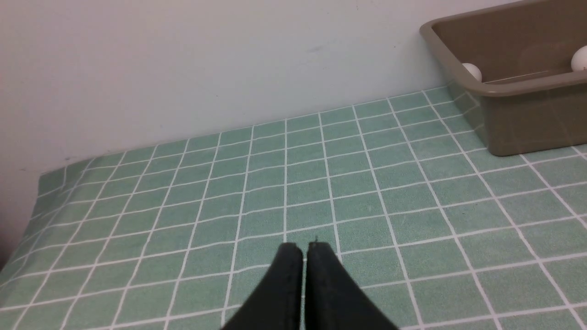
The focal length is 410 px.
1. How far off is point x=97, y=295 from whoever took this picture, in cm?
37.1
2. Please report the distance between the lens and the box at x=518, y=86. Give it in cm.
34.7
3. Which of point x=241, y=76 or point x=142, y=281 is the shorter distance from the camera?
point x=142, y=281
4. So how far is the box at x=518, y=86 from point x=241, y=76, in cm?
34.2
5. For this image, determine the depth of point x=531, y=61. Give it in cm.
53.5
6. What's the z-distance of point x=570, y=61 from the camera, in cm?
53.4
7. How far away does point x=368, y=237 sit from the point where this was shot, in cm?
36.2
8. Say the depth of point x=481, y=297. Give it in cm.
29.1
